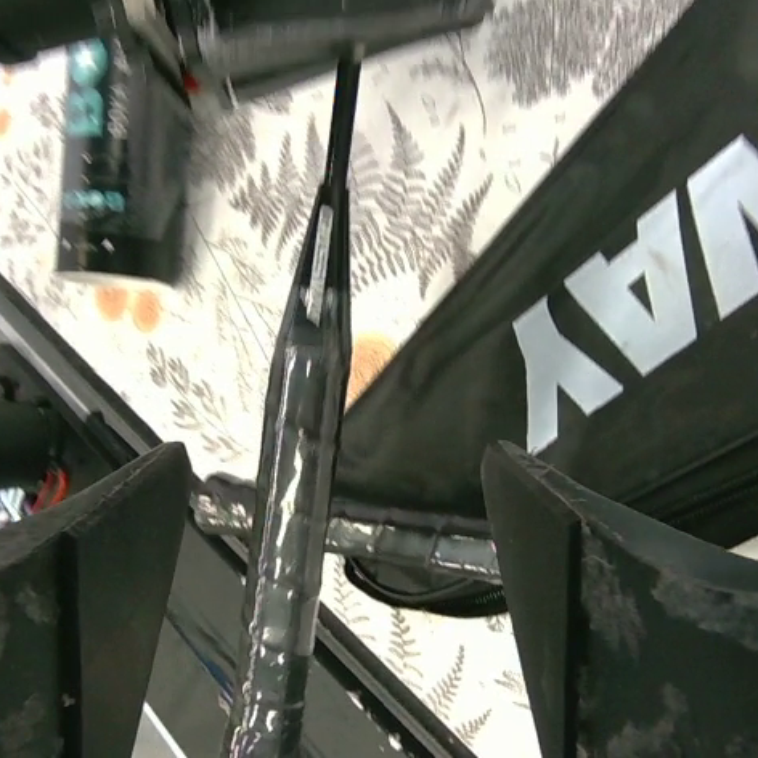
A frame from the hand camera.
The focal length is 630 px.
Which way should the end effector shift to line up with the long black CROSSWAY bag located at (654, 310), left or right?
right
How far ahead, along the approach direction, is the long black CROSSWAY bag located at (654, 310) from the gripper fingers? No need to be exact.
approx. 8 cm
